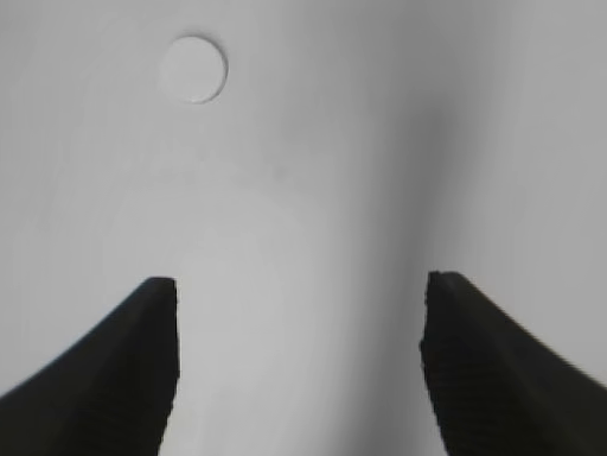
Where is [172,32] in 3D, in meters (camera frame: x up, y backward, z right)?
(0.115, -0.340, -0.077)

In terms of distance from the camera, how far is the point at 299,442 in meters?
0.383

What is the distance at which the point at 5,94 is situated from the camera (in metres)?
0.345

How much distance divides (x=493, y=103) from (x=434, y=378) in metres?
0.271

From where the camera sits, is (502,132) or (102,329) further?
(502,132)

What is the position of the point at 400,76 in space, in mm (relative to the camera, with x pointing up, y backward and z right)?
(91, -345, 58)

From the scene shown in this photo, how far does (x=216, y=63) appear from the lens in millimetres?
341

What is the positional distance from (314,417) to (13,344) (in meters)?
0.194

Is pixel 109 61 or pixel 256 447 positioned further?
pixel 256 447

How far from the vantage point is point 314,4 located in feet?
1.108

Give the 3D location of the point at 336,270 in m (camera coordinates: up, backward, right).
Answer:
(-0.026, -0.365, 0.020)

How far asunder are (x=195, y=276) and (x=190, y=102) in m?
0.106

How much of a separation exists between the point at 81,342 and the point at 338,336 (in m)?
0.289

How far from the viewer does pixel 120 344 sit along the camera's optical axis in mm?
91

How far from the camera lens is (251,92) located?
1.135 ft

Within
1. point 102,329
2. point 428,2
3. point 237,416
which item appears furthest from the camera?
point 237,416

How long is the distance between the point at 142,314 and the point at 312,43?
0.274 m

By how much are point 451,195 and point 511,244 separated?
1.93 inches

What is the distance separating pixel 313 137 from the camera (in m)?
0.351

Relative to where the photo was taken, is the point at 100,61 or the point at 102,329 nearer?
the point at 102,329

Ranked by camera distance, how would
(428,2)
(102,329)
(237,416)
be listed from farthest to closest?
1. (237,416)
2. (428,2)
3. (102,329)

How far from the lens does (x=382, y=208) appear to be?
359 mm

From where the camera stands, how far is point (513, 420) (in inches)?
3.10
